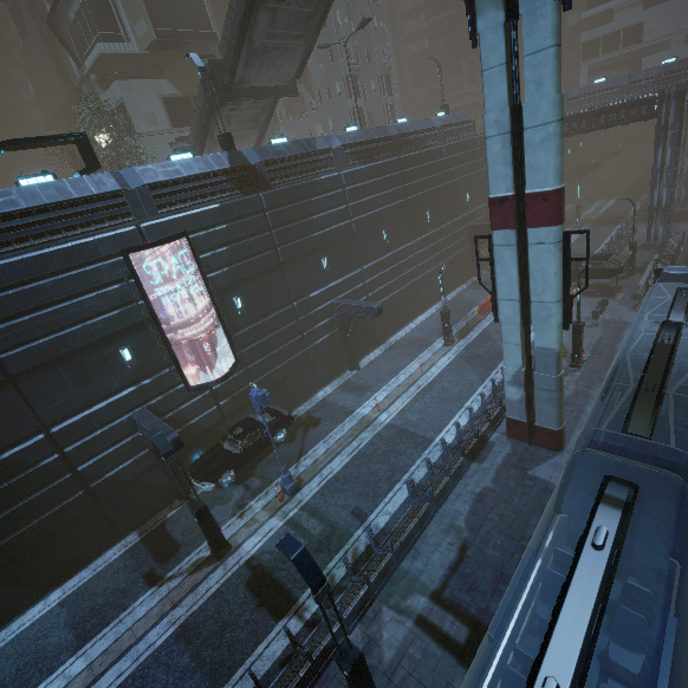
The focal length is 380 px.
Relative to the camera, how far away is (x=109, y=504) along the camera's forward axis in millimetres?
16347

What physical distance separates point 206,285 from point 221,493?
9.58m

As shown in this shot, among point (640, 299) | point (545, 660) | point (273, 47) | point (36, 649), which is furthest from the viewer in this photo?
point (640, 299)

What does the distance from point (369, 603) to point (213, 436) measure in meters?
10.9

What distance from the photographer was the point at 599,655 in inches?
276

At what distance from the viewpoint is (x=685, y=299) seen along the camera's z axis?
564 inches

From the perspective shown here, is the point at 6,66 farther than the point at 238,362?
Yes

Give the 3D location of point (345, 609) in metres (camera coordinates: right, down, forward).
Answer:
(0.07, 7.71, 11.28)

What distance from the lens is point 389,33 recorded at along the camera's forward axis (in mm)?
44750

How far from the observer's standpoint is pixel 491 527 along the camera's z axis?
43.0ft

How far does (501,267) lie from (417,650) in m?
11.9

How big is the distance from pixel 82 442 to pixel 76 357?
3341 mm

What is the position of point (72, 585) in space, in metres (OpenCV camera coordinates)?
(-10.55, 9.39, 15.34)

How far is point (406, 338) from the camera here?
2744cm

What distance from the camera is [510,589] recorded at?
7.12 metres

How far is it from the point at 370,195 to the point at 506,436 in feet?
55.4

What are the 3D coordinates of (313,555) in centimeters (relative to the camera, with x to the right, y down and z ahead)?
(-107, 756, 1389)

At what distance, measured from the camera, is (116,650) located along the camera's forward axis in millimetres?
12621

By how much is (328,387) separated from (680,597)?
58.6 feet

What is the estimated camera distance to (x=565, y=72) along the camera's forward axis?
71318 millimetres

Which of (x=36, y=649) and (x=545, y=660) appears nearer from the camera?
(x=545, y=660)

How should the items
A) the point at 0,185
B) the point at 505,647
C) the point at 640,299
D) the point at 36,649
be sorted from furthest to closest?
1. the point at 0,185
2. the point at 640,299
3. the point at 36,649
4. the point at 505,647

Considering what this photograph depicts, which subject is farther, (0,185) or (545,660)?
(0,185)
